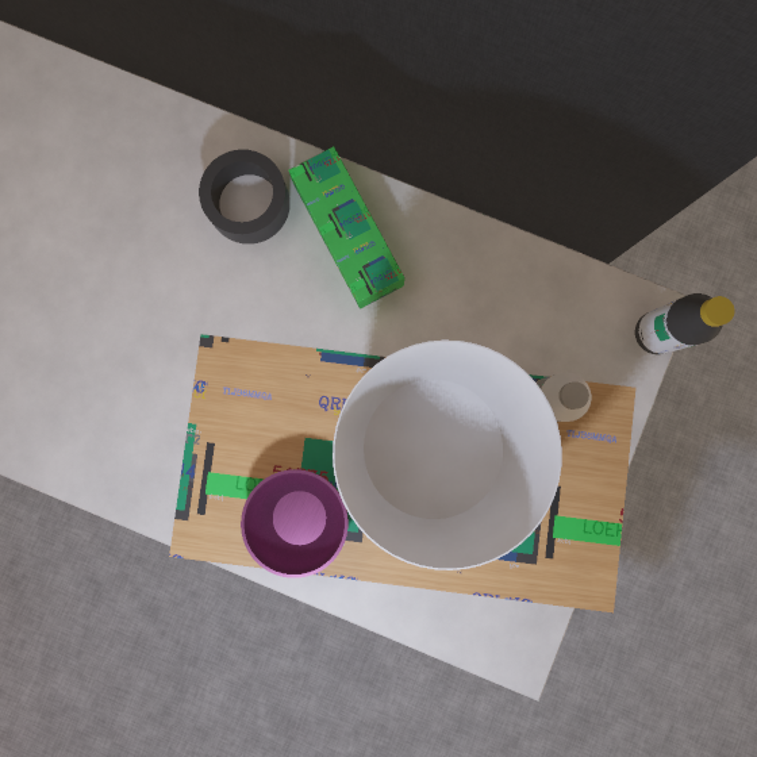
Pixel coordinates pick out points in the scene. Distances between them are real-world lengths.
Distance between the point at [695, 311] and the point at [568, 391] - 0.157 m
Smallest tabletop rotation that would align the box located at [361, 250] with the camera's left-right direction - 62°
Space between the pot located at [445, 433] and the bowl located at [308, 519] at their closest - 0.023 m
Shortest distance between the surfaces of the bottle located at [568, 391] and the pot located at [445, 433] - 0.025 m
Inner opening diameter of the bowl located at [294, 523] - 0.118 m
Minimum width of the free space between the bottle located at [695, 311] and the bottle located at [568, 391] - 0.106 m
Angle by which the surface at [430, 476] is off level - 0°
